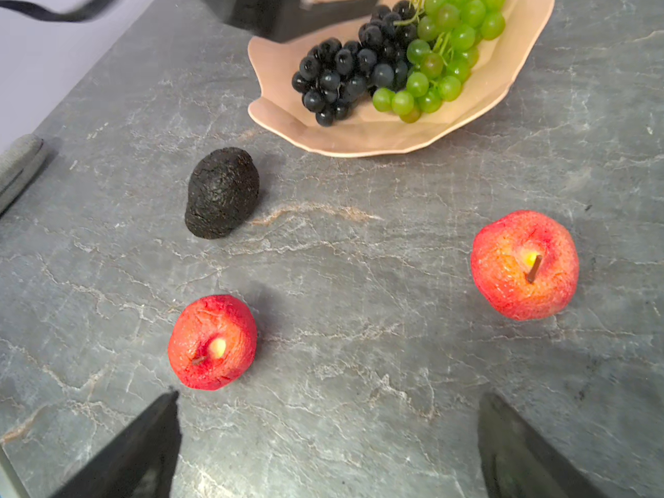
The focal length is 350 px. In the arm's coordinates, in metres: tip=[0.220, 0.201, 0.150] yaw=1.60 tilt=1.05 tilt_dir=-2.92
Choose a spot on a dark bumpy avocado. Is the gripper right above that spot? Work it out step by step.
Dark bumpy avocado: at (224, 182)
Going straight down, the gripper lands at: (396, 428)
Error right in the picture ≈ -0.117 m
Error up in the picture ≈ 0.168 m
Picture right, in the arm's axes = (cos(yaw), sin(yaw)) = (cos(1.60), sin(1.60)) = (-0.029, 1.000)
Picture up, in the arm's axes = (-sin(yaw), cos(yaw)) = (-1.000, -0.029)
Move = error right · picture right + error up · picture up = -0.117 · (-0.029, 1.000) + 0.168 · (-1.000, -0.029) = (-0.165, -0.122) m
Target = tip + move = (0.220, 0.201) + (-0.165, -0.122) = (0.055, 0.079) m
Distance to move = √((-0.165)² + (-0.122)²) = 0.205 m
Lined up (within 0.02 m)? 0.205 ≥ 0.02, so no
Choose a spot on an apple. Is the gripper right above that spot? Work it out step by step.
Apple: at (524, 256)
Going straight down, the gripper lands at: (396, 428)
Error right in the picture ≈ 0.085 m
Error up in the picture ≈ 0.073 m
Picture right, in the arm's axes = (cos(yaw), sin(yaw)) = (cos(1.60), sin(1.60)) = (-0.029, 1.000)
Picture up, in the arm's axes = (-sin(yaw), cos(yaw)) = (-1.000, -0.029)
Move = error right · picture right + error up · picture up = 0.085 · (-0.029, 1.000) + 0.073 · (-1.000, -0.029) = (-0.075, 0.083) m
Target = tip + move = (0.220, 0.201) + (-0.075, 0.083) = (0.145, 0.284) m
Distance to move = √((-0.075)² + 0.083²) = 0.112 m
Lined up (within 0.02 m)? 0.112 ≥ 0.02, so no
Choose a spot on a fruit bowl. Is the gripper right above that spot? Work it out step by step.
Fruit bowl: at (374, 132)
Going straight down, the gripper lands at: (396, 428)
Error right in the picture ≈ 0.007 m (measured parallel to the ground, though from here the point appears left of the landing spot)
Error up in the picture ≈ 0.215 m
Picture right, in the arm's axes = (cos(yaw), sin(yaw)) = (cos(1.60), sin(1.60)) = (-0.029, 1.000)
Picture up, in the arm's axes = (-sin(yaw), cos(yaw)) = (-1.000, -0.029)
Move = error right · picture right + error up · picture up = 0.007 · (-0.029, 1.000) + 0.215 · (-1.000, -0.029) = (-0.215, 0.001) m
Target = tip + move = (0.220, 0.201) + (-0.215, 0.001) = (0.005, 0.202) m
Distance to move = √((-0.215)² + 0.001²) = 0.215 m
Lined up (within 0.02 m)? 0.215 ≥ 0.02, so no
